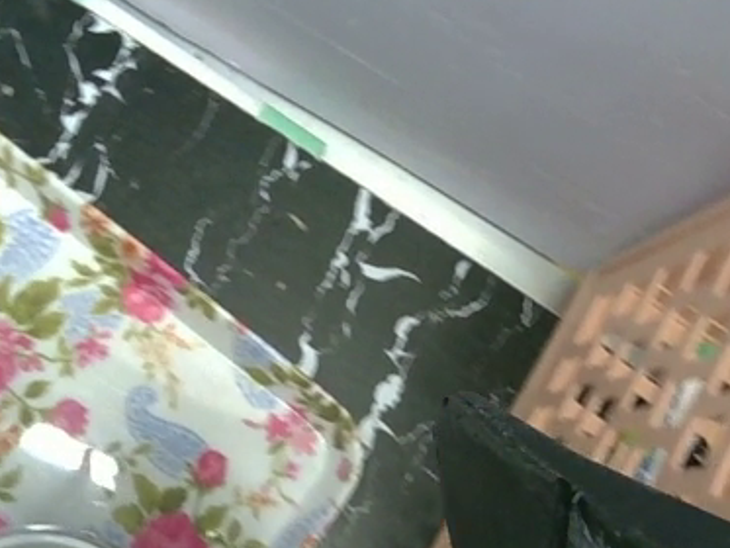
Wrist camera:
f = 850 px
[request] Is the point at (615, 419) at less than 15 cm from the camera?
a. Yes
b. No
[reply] b.
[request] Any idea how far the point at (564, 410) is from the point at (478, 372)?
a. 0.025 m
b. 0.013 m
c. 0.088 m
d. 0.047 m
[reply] d.
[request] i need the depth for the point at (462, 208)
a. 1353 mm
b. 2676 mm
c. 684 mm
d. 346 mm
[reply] d.
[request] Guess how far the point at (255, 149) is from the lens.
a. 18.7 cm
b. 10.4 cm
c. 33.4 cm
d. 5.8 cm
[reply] c.
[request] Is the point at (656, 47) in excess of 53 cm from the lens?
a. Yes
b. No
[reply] b.
